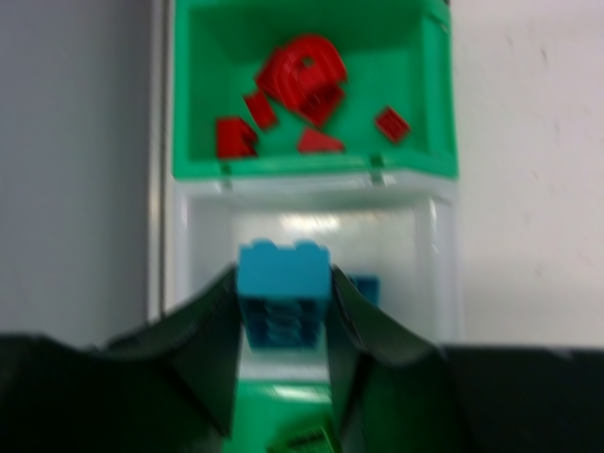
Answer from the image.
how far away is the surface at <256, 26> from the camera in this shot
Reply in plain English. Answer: The estimated depth of the surface at <256, 26> from the camera is 253 mm.
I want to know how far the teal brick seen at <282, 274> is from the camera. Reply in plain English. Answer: The picture puts the teal brick seen at <282, 274> at a depth of 124 mm.
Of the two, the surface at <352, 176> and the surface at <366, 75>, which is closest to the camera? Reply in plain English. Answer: Between the surface at <352, 176> and the surface at <366, 75>, the lens is nearest to the surface at <352, 176>.
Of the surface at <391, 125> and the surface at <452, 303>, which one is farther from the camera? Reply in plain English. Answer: Between the surface at <452, 303> and the surface at <391, 125>, the object deeper in the scene is the surface at <391, 125>.
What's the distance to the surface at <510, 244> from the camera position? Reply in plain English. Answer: From the look of it, the surface at <510, 244> is 268 mm from the camera.
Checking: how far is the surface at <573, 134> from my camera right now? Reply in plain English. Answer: The distance from the camera to the surface at <573, 134> is 264 mm.
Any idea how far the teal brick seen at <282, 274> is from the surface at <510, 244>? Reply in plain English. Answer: The vector from the teal brick seen at <282, 274> to the surface at <510, 244> has a length of 214 mm.
